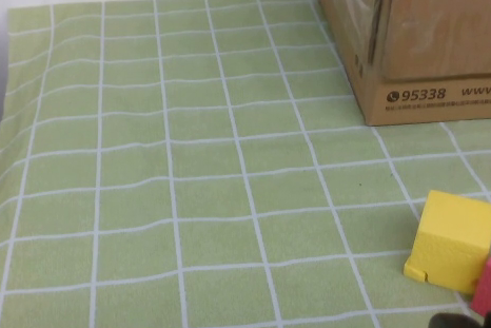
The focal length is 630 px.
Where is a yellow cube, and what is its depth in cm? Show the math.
Location: (452, 245)
Edges: (440, 285), (463, 197)
Span in the image = sqrt((463 - 440)**2 + (285 - 197)**2) = 91 px
Actual span ~ 5.1 cm
Distance = focal length * actual span / span in the image = 630 * 5.1 / 91 = 35.3 cm
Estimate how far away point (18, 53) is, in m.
0.59
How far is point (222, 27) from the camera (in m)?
0.60
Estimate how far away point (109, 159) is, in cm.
45.2
